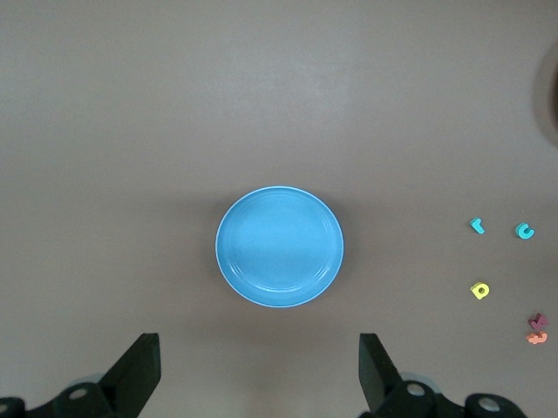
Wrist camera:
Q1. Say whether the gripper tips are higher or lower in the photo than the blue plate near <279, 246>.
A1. Lower.

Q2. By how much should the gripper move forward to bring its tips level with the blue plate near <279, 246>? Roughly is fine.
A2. 15 inches.

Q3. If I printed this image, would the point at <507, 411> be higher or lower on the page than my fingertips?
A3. Lower.

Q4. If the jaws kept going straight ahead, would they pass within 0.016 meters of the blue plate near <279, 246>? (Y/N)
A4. N.

